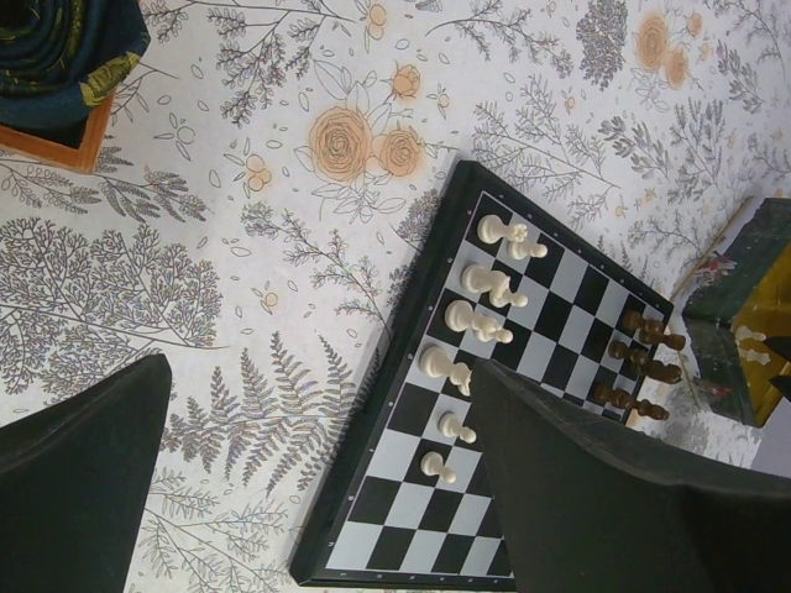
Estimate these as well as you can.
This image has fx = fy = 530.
Is the white pawn at (430, 466) beyond where the jaws end up after a 4.5 cm advance along their pointing direction?
(A) No
(B) Yes
B

Does the board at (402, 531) lie closer than 50 cm to the tips of the claw?
(A) No
(B) Yes
B

left or right of the gripper, the white pawn at (430, 466)?
(A) left
(B) right
B

